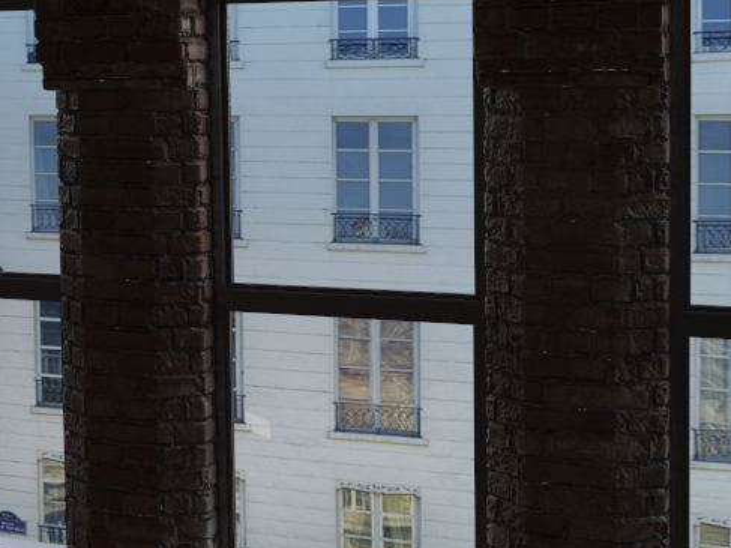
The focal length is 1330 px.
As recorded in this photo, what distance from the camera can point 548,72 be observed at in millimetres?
3776

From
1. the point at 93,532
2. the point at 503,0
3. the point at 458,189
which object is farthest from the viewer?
the point at 93,532

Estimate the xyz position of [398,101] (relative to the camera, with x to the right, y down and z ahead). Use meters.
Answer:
(0.10, -0.54, 4.13)

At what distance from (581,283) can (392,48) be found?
94cm

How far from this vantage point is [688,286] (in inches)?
154

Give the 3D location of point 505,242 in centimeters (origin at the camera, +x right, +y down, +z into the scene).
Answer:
(41, -9, 393)

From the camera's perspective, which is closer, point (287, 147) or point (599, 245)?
point (599, 245)

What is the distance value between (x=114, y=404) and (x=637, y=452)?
1.68m

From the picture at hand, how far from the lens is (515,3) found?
12.3 feet

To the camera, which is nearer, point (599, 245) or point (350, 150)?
point (599, 245)

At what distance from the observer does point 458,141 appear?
13.4 ft

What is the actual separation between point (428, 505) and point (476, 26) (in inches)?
60.0

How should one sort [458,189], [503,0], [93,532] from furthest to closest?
[93,532]
[458,189]
[503,0]

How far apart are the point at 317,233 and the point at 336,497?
2.81ft

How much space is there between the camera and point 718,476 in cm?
397

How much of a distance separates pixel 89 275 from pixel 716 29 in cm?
212

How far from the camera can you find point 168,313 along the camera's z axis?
4.31 meters

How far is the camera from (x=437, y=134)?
4108 mm

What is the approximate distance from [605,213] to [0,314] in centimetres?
219

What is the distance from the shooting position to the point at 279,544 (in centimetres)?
448

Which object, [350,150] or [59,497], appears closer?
[350,150]

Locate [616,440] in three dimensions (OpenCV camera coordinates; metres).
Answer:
(0.71, 0.47, 3.88)

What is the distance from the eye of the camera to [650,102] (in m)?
3.74
